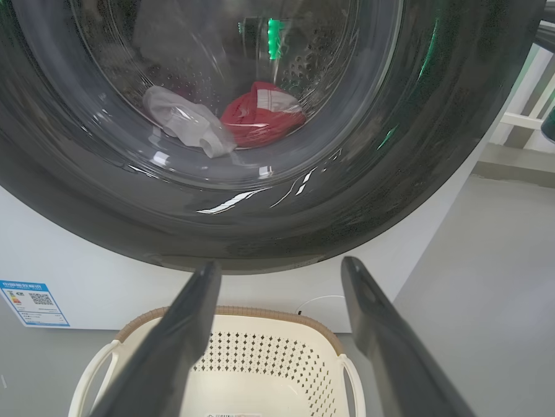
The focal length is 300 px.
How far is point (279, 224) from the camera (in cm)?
33.4
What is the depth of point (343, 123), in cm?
32.0
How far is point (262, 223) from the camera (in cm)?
33.4
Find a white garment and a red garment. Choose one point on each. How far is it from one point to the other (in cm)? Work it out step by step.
White garment: at (187, 122), depth ~ 32.5 cm
Red garment: at (262, 116), depth ~ 36.0 cm
Difference in the image plane ~ 8.0 cm
Depth difference = 36.0 - 32.5 = 3.5 cm
Distance = sqrt(difference in the image plane**2 + depth difference**2) = sqrt(8.0**2 + 3.5**2) = 8.7 cm
